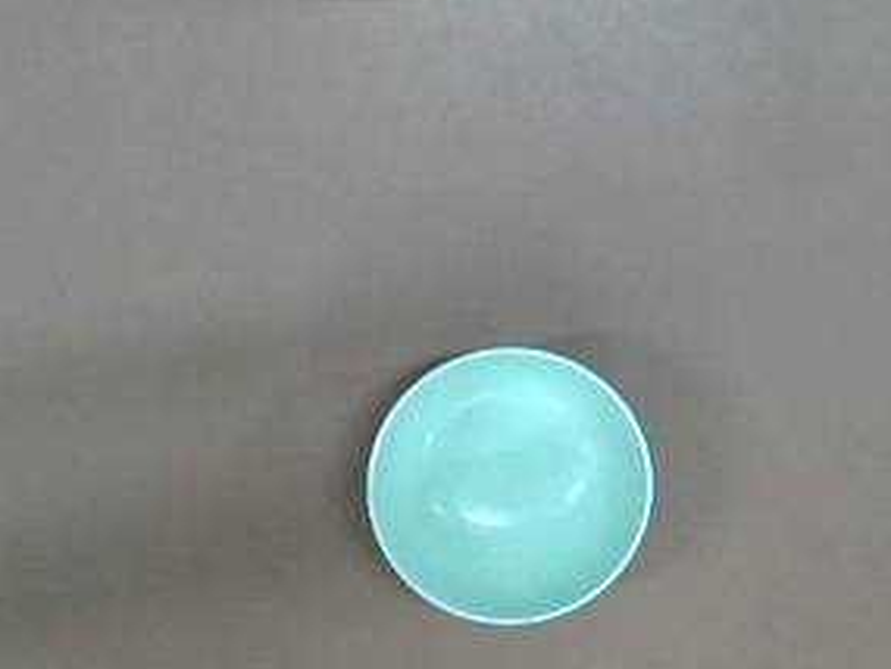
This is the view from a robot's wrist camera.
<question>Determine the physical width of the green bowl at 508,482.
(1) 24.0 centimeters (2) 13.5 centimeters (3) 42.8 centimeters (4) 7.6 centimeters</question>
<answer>2</answer>
